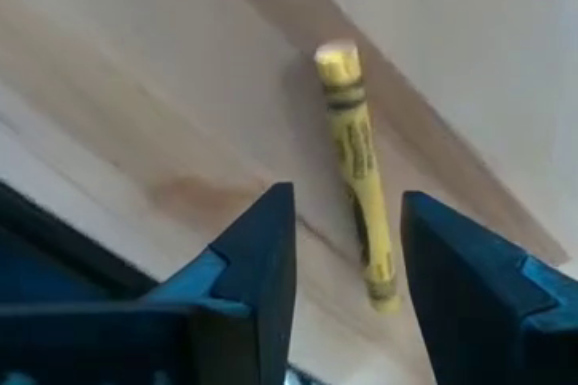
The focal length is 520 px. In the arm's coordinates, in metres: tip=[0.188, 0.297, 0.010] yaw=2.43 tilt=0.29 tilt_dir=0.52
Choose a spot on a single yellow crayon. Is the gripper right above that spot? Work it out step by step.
Single yellow crayon: at (355, 171)
Where the gripper would land: (362, 172)
Error right in the image: about -0.001 m
Error up in the image: about 0.000 m
Image right, in the arm's axes = (cos(yaw), sin(yaw)) = (cos(2.43), sin(2.43)) = (-0.757, 0.653)
Image up, in the arm's axes = (-sin(yaw), cos(yaw)) = (-0.653, -0.757)
Move = error right * image right + error up * image up = -0.001 * (-0.757, 0.653) + 0.000 * (-0.653, -0.757) = (0.001, -0.001) m
New position = tip + move = (0.188, 0.297) + (0.001, -0.001) = (0.189, 0.296) m
Distance to move = sqrt(0.001^2 + (-0.001)^2) = 0.001 m
Lined up (within 0.02 m)? 0.001 < 0.02, so yes
